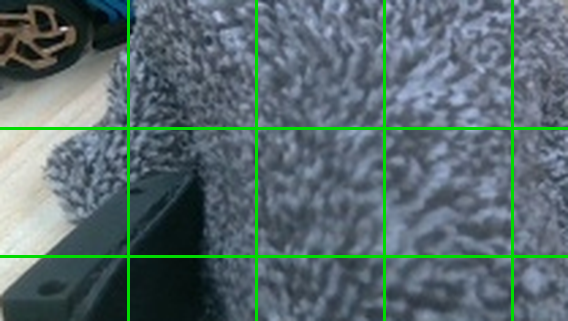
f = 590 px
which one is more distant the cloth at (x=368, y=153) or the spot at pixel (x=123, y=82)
the spot at pixel (x=123, y=82)
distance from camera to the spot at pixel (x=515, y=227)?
~4.5 centimetres
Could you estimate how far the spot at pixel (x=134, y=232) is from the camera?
~7.4 centimetres
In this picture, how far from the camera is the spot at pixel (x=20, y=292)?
~6.3 centimetres
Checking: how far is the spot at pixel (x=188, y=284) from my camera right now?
~8.4 centimetres
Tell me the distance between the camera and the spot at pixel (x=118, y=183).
~9.3 centimetres
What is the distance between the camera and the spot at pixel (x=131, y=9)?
~12.0 centimetres
